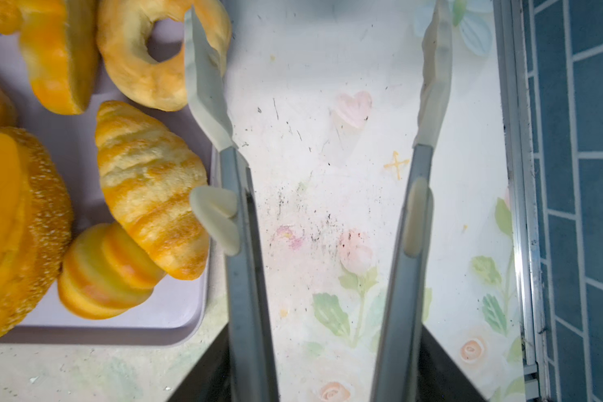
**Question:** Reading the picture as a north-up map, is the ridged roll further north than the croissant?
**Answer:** no

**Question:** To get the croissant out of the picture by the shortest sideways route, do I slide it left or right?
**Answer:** left

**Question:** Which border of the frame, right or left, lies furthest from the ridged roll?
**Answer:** right

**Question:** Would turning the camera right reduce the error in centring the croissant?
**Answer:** no

